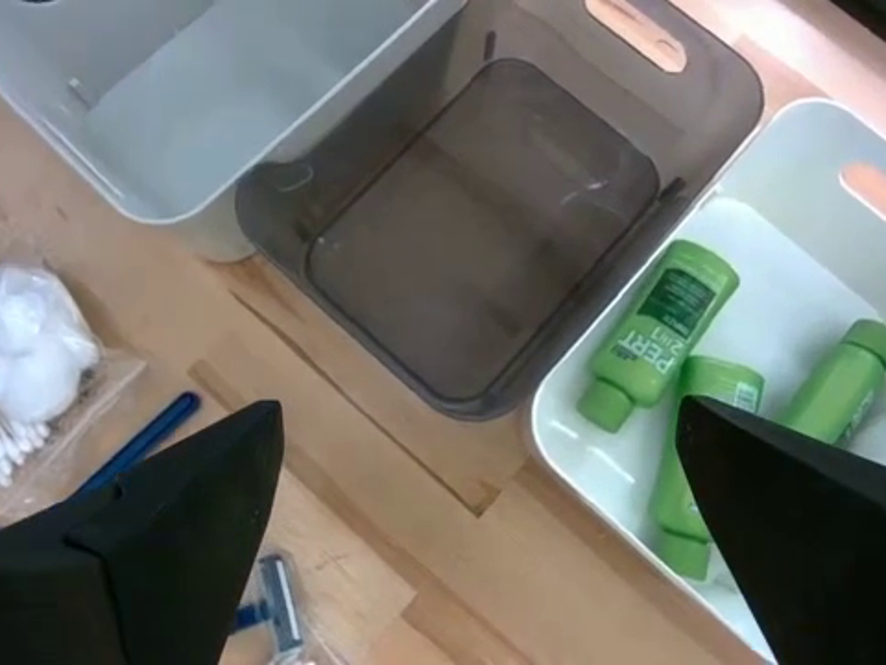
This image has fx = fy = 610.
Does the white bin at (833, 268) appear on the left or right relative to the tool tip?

The white bin at (833, 268) is positioned to the gripper's right.

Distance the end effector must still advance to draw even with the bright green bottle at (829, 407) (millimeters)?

The bright green bottle at (829, 407) lies ahead of the gripper tips, along the gripper axis, by 141 millimeters.

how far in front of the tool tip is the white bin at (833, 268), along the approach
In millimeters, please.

Moving straight along its axis, the tool tip reaches the level of the white bin at (833, 268) after 204 millimeters.

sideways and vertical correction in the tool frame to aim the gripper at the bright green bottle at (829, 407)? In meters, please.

To line the gripper up with the bright green bottle at (829, 407) in its own frame, it should move 0.163 meters right and 0.069 meters down.

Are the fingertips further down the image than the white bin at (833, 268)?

Yes.

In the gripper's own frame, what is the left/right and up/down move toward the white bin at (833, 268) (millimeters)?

The sideways and vertical offset from the gripper's axis to the white bin at (833, 268) is 192 millimeters right and 23 millimeters down.

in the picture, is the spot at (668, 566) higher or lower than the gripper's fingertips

In the picture, the spot at (668, 566) appears lower than the gripper's fingertips.

